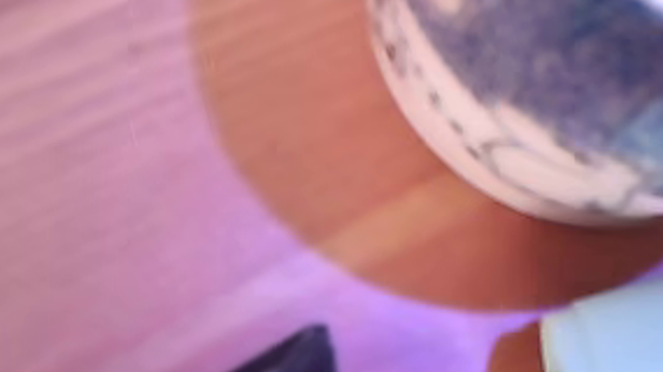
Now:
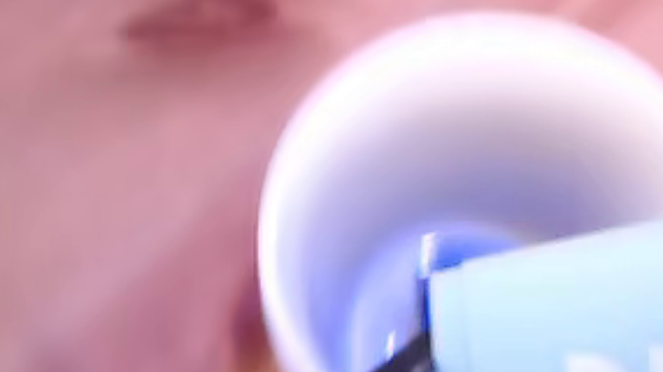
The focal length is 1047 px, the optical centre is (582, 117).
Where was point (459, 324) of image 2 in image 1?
moved
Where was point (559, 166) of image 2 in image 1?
out of view
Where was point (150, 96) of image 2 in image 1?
out of view
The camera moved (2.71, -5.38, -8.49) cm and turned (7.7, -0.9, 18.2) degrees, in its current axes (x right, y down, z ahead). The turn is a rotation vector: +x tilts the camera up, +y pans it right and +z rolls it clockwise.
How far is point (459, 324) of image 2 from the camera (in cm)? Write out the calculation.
Same point in image 1: it moved, so can't triangulate
Estimated depth ~ 11.6 cm
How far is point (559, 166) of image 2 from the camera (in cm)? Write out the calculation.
Same point in image 1: out of view, so can't triangulate
Estimated depth ~ 22.4 cm
